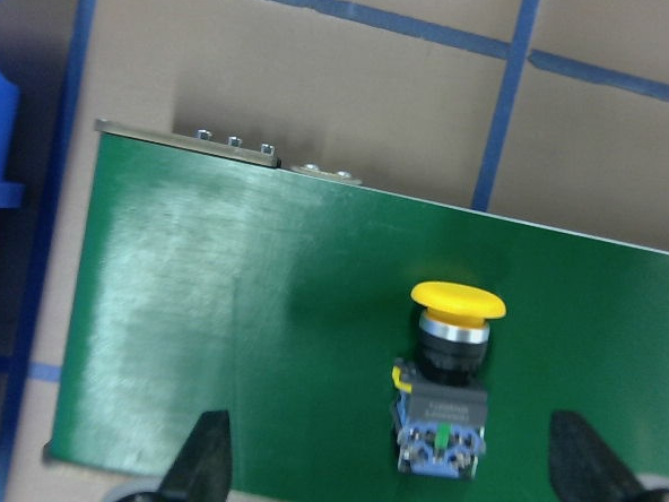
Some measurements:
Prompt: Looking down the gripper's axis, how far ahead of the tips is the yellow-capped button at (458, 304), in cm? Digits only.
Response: 7.3

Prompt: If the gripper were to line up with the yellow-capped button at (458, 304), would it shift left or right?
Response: right

